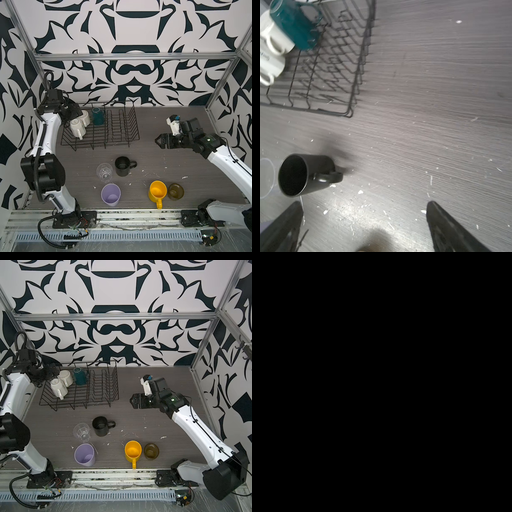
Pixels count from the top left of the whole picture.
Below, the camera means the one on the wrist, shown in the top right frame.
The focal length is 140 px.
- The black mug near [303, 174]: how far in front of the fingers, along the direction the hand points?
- About 19.9 centimetres
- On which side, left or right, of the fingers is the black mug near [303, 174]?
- Left
